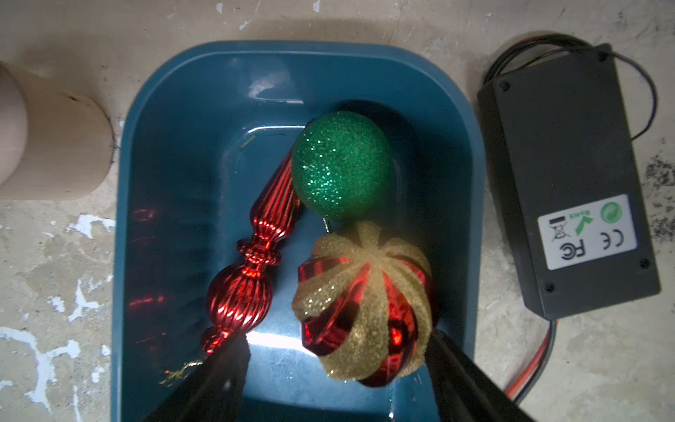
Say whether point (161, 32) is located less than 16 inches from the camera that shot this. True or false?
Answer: True.
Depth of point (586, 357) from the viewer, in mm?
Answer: 164 millimeters.
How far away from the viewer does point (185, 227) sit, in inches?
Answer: 5.7 inches.
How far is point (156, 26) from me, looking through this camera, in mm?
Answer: 176 millimeters.
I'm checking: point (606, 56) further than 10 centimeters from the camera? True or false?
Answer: True.
